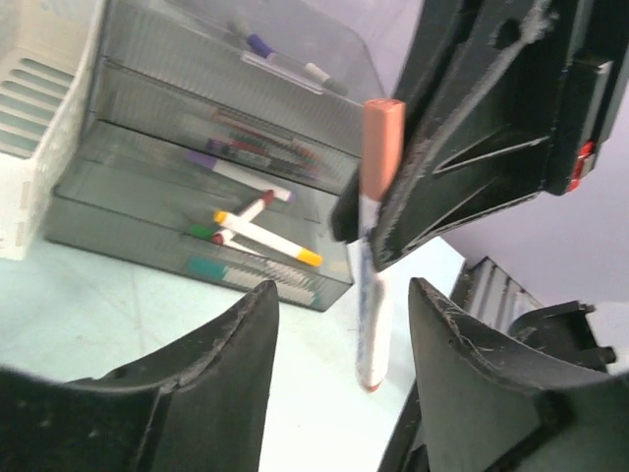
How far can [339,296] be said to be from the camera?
0.39 metres

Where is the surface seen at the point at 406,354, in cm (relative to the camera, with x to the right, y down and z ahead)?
(9.5, 12.2, 42.9)

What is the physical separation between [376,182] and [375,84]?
333 mm

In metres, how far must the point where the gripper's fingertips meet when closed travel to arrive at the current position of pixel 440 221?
0.04

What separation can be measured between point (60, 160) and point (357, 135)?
23.9 centimetres

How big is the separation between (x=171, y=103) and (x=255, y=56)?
79mm

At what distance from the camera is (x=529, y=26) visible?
0.12m

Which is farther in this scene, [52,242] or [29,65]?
[29,65]

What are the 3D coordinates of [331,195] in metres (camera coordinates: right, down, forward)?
(0.019, -0.043, 0.451)

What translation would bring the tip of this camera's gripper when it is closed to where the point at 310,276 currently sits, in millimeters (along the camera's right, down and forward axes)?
(-13, 17, 222)

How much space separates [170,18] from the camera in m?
0.30

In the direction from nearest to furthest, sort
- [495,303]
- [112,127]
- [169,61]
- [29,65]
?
[169,61]
[112,127]
[29,65]
[495,303]

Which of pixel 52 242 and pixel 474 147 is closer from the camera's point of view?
pixel 474 147

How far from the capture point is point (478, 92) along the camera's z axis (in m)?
0.12

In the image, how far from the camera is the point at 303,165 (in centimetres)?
41.5

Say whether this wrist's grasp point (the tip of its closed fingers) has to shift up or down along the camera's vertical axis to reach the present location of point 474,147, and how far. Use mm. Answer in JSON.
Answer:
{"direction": "up", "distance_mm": 50}

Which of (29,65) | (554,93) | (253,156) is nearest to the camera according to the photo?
(554,93)

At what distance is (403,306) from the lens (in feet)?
1.57

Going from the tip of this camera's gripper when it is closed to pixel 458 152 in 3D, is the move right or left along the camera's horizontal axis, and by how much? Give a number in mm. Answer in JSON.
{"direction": "right", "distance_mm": 39}

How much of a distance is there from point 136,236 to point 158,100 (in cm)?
11.1

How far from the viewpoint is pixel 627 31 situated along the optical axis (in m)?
0.13

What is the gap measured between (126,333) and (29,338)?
0.06m

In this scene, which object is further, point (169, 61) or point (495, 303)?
point (495, 303)

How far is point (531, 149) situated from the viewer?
0.15 meters

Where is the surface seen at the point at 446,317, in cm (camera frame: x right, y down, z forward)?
(3.3, 2.0, 10.2)

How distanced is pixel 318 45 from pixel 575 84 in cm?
39.4

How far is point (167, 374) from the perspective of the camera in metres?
0.07
